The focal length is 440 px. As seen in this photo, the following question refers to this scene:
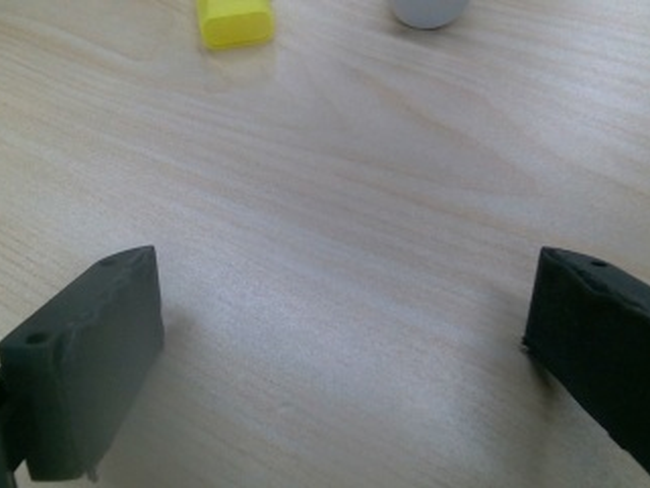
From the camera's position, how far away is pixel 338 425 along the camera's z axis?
0.09 m

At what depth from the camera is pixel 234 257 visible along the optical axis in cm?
11.0

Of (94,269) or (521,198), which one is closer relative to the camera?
(94,269)

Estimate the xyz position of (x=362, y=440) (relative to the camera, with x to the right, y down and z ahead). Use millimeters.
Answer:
(8, 40, 91)

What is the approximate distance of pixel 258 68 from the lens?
0.14m

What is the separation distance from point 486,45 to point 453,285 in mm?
90

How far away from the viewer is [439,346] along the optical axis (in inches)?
3.99

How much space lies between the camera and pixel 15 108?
13.1 centimetres

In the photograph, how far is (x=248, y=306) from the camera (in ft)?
0.34

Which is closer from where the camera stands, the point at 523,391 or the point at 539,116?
the point at 523,391

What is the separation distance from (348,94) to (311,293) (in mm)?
67

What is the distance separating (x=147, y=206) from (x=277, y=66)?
0.207 feet

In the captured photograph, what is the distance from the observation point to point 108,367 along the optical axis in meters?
0.07

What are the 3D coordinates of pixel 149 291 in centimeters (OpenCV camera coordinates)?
(-3.3, 0.9, 8.1)

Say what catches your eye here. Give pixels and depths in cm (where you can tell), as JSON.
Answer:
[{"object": "glue stick", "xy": [427, 11]}, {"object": "yellow highlighter", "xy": [236, 23], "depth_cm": 13.9}]

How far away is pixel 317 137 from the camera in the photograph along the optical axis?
0.423 feet

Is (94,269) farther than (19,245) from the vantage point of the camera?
No

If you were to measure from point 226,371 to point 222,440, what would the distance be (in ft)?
0.05
